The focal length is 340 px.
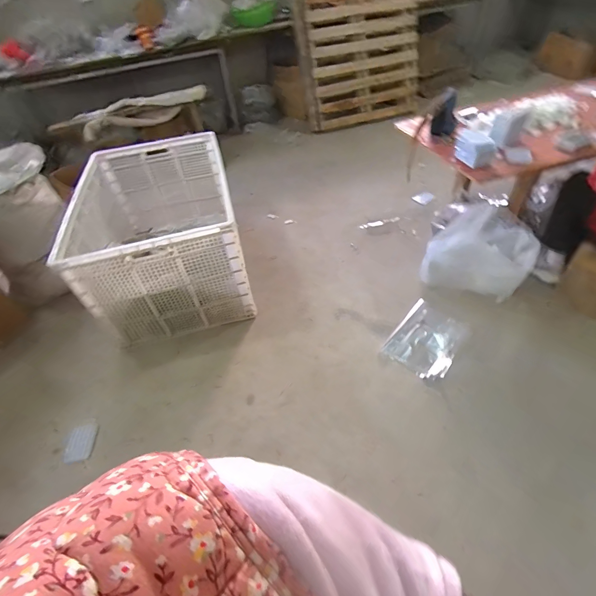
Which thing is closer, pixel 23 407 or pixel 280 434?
pixel 280 434

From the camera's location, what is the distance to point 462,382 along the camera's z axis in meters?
1.29

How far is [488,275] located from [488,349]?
313 millimetres

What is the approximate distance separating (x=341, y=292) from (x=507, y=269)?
2.337ft

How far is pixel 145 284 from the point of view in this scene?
136.9cm

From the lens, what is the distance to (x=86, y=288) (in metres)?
1.30

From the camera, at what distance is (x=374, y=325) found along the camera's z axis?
1.54m

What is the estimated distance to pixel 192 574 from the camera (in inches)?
5.33

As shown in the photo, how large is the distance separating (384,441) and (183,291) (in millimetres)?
983

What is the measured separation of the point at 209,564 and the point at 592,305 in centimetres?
187.7

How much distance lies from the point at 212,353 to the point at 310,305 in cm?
49.8

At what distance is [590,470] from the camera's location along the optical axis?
1.09m

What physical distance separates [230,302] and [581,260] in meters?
1.51

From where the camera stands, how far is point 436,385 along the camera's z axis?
1296mm

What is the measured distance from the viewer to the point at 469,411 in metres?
1.19

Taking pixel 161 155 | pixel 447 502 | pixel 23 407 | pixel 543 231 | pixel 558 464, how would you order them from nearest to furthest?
pixel 447 502 → pixel 558 464 → pixel 23 407 → pixel 543 231 → pixel 161 155

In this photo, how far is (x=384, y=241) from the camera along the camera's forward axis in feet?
6.52

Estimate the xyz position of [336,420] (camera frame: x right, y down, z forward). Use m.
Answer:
(0.142, 0.452, 1.266)

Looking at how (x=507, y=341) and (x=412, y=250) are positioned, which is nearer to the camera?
(x=507, y=341)

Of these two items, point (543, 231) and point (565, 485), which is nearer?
point (565, 485)

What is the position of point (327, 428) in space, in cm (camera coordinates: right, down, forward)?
(10.8, 47.9, 125.0)

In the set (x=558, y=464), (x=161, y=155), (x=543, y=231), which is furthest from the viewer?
(x=161, y=155)

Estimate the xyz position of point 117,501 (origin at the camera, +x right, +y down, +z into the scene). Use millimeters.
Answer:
(-80, 91, 152)
